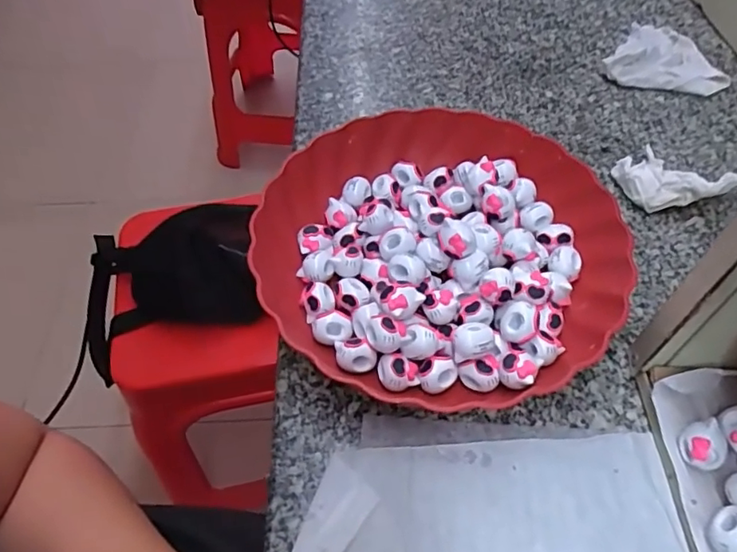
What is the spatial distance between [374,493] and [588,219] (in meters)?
0.24

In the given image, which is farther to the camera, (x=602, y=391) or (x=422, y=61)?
(x=422, y=61)

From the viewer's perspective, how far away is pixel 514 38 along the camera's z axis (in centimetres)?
60.5

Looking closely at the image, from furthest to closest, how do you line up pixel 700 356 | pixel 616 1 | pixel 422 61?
pixel 616 1 → pixel 422 61 → pixel 700 356

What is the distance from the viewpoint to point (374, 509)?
307 millimetres

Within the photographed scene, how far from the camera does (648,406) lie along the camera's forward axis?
33.9cm

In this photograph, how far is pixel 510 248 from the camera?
1.220 feet

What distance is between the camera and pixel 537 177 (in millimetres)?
429

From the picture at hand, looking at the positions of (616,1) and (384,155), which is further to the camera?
(616,1)

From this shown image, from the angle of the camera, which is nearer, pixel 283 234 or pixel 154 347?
pixel 283 234

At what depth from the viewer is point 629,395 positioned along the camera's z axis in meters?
0.35

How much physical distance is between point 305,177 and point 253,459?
884 millimetres

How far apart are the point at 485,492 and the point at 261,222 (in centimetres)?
21.9

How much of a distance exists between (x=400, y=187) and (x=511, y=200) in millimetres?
89

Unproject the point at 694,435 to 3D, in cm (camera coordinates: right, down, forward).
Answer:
(18.0, 8.8, 30.7)

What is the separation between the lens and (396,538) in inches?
11.82

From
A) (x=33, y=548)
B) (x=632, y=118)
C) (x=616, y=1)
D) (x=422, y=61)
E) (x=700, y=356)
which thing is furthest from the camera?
(x=616, y=1)

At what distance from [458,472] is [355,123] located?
26.9 cm

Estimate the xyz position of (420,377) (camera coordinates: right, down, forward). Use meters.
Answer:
(0.032, 0.062, 0.337)

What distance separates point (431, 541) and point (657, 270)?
25.9cm

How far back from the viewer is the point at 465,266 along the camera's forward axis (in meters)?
0.36

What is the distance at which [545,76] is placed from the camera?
562mm

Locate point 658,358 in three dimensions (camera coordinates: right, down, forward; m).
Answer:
(0.172, 0.049, 0.330)
